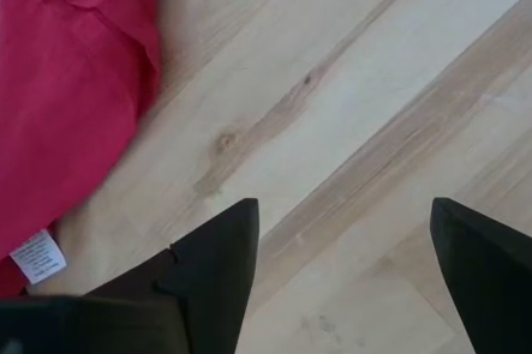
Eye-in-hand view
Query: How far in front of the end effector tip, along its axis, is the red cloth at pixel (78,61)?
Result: 138 mm
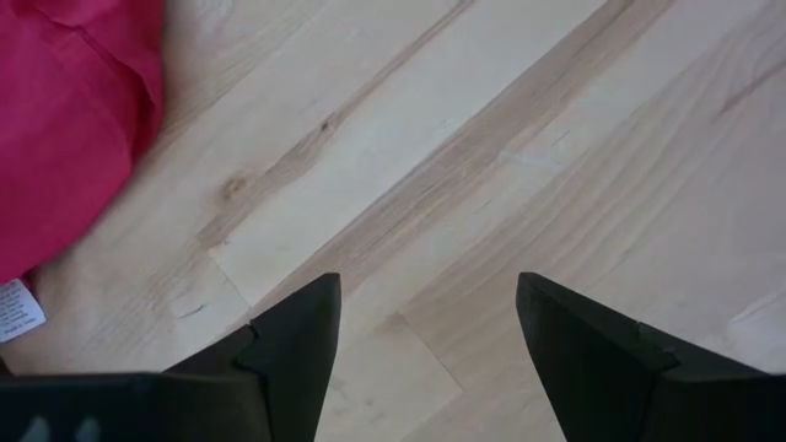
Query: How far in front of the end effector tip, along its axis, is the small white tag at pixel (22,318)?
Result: 86 mm
